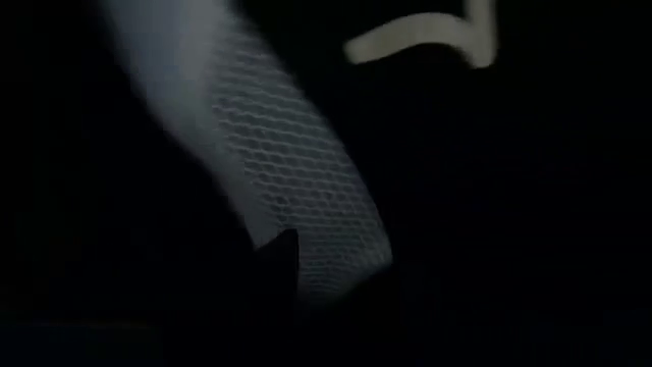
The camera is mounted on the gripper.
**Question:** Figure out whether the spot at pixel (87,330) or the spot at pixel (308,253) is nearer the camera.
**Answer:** The spot at pixel (87,330) is the nearer one.

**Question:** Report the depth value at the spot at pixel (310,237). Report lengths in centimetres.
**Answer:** 12.7 centimeters from the camera.

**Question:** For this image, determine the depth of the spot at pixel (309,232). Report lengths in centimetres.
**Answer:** I'd say 12.7 centimeters.

